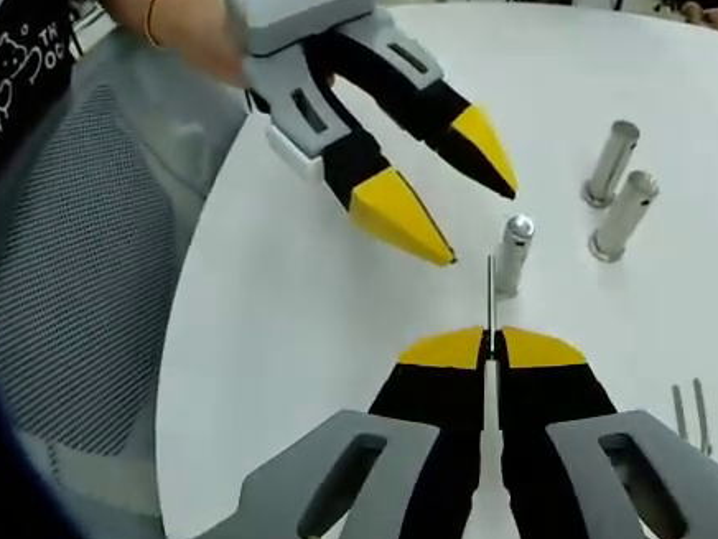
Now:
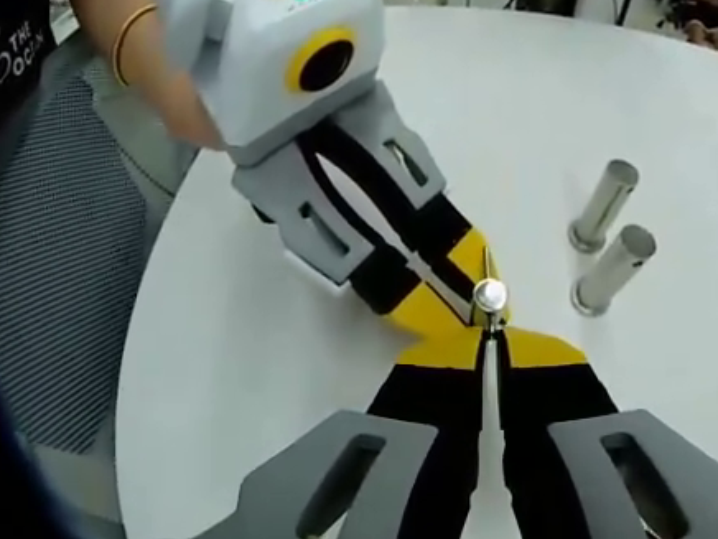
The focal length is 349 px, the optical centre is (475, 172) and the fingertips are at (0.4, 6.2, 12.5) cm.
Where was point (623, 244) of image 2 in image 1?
[631, 186]
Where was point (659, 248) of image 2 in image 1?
[663, 191]
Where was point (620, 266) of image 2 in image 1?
[630, 207]
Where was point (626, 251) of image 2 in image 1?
[634, 191]
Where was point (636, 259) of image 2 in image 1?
[644, 198]
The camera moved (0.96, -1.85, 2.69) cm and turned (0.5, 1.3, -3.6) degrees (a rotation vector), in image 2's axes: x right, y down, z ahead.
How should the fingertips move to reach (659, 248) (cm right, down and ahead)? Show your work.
Same point in image 1: (663, 191)
Lens distortion: too large to triangulate
Depth by eye ~ 22.1 cm
Right of the camera ~ 13.2 cm
Down from the camera ~ 5.4 cm
From the fingertips = (right, down, depth) - fingertips = (13.2, 5.4, 22.1) - (0.4, 6.2, 12.5) = (12.8, -0.8, 9.6) cm
Is that point where the fingertips would close? no
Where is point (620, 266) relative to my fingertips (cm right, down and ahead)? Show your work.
Same point in image 1: (630, 207)
Lens distortion: too large to triangulate
Depth by eye ~ 15.0 cm
Right of the camera ~ 6.8 cm
Down from the camera ~ 4.4 cm
From the fingertips = (right, down, depth) - fingertips = (6.8, 4.4, 15.0) - (0.4, 6.2, 12.5) = (6.4, -1.8, 2.5) cm
Is that point where the fingertips would close? no
